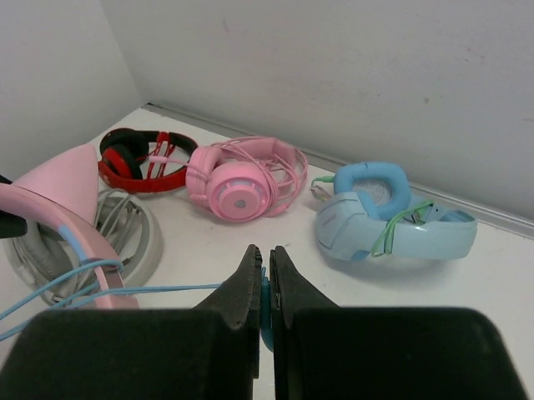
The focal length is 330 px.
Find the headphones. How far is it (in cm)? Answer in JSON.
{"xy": [345, 233], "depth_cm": 41.5}
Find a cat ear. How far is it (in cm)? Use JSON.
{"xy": [65, 179], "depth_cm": 17.3}
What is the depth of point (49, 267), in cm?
45.3
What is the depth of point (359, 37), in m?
0.507
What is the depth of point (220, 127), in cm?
78.2
